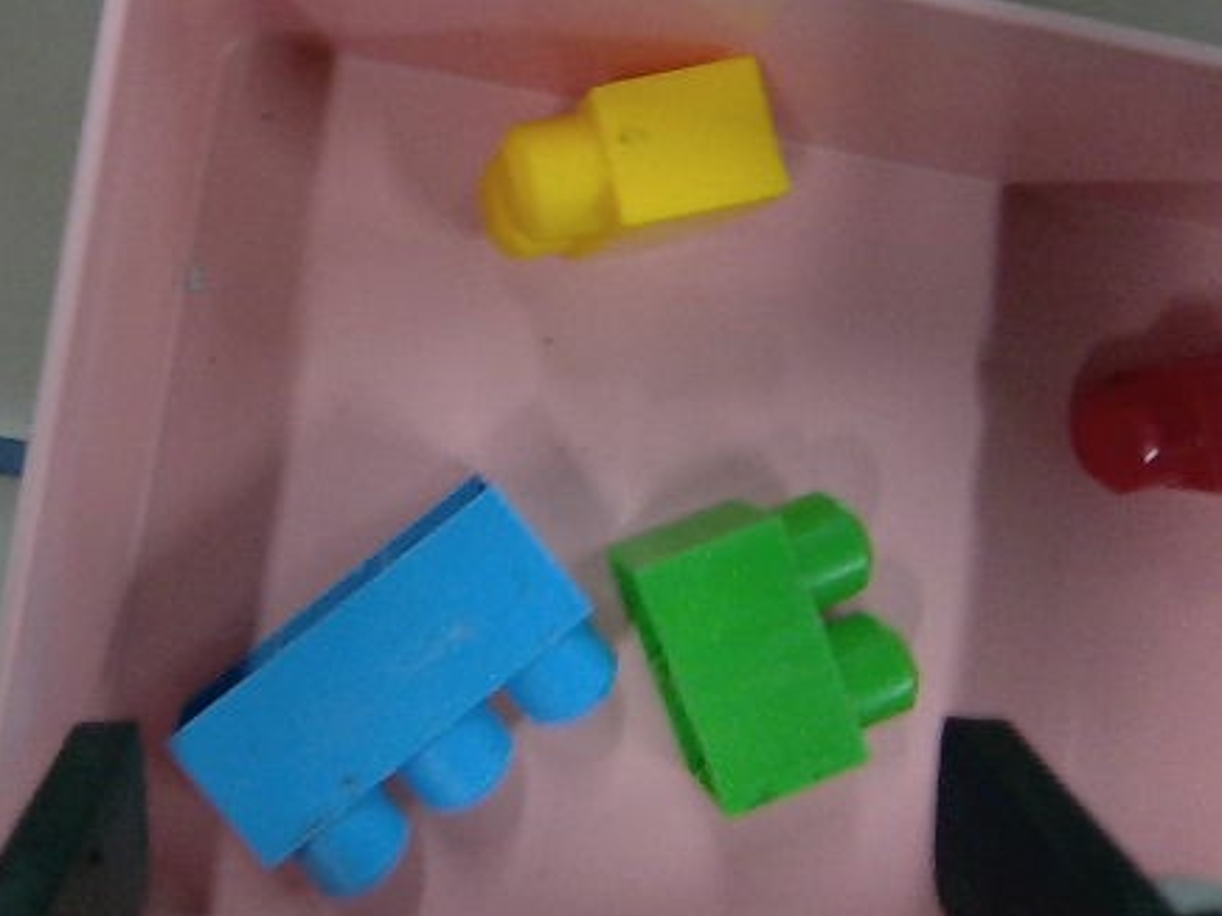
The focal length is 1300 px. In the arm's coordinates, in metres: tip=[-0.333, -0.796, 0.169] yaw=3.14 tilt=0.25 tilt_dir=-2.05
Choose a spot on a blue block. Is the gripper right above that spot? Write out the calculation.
Blue block: pixel (369, 689)
Going straight down, the gripper lands at: (441, 589)
Offset right in the picture ~ -0.017 m
Offset up in the picture ~ -0.022 m
Picture right, in the arm's axes = (cos(yaw), sin(yaw)) = (cos(3.14), sin(3.14)) = (-1.000, 0.002)
Picture up, in the arm's axes = (-sin(yaw), cos(yaw)) = (-0.002, -1.000)
Move = offset right * picture right + offset up * picture up = -0.017 * (-1.000, 0.002) + (-0.022) * (-0.002, -1.000) = (0.017, 0.022) m
Target = tip + move = (-0.333, -0.796) + (0.017, 0.022) = (-0.316, -0.774) m
Length of the move = sqrt(0.017**2 + 0.022**2) = 0.028 m
Lined up (within 0.02 m)? 0.028 >= 0.02, so no
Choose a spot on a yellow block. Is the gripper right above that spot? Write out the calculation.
Yellow block: pixel (681, 141)
Going straight down, the gripper lands at: (441, 589)
Offset right in the picture ~ 0.053 m
Offset up in the picture ~ 0.098 m
Picture right, in the arm's axes = (cos(yaw), sin(yaw)) = (cos(3.14), sin(3.14)) = (-1.000, 0.002)
Picture up, in the arm's axes = (-sin(yaw), cos(yaw)) = (-0.002, -1.000)
Move = offset right * picture right + offset up * picture up = 0.053 * (-1.000, 0.002) + 0.098 * (-0.002, -1.000) = (-0.053, -0.098) m
Target = tip + move = (-0.333, -0.796) + (-0.053, -0.098) = (-0.386, -0.894) m
Length of the move = sqrt((-0.053)**2 + (-0.098)**2) = 0.111 m
Lined up (within 0.02 m)? 0.111 >= 0.02, so no
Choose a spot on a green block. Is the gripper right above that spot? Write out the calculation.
Green block: pixel (773, 687)
Going straight down, the gripper lands at: (441, 589)
Offset right in the picture ~ 0.075 m
Offset up in the picture ~ -0.025 m
Picture right, in the arm's axes = (cos(yaw), sin(yaw)) = (cos(3.14), sin(3.14)) = (-1.000, 0.002)
Picture up, in the arm's axes = (-sin(yaw), cos(yaw)) = (-0.002, -1.000)
Move = offset right * picture right + offset up * picture up = 0.075 * (-1.000, 0.002) + (-0.025) * (-0.002, -1.000) = (-0.075, 0.025) m
Target = tip + move = (-0.333, -0.796) + (-0.075, 0.025) = (-0.408, -0.771) m
Length of the move = sqrt((-0.075)**2 + 0.025**2) = 0.079 m
Lined up (within 0.02 m)? 0.079 >= 0.02, so no
